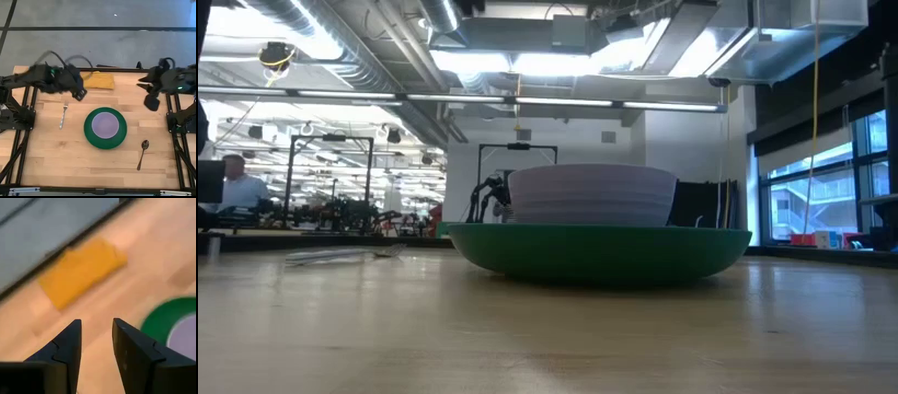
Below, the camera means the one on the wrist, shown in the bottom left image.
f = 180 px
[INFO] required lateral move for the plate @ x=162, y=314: Right
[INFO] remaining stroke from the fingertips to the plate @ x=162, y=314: 27.3 centimeters
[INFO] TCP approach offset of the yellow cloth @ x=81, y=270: 37.7 centimeters
